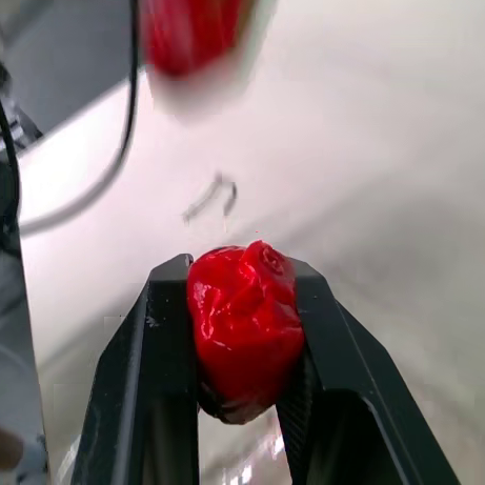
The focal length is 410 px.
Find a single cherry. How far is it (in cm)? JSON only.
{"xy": [244, 322], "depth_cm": 6.3}
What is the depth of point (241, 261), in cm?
7.3
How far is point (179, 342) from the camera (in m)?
0.061
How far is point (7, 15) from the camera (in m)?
0.202
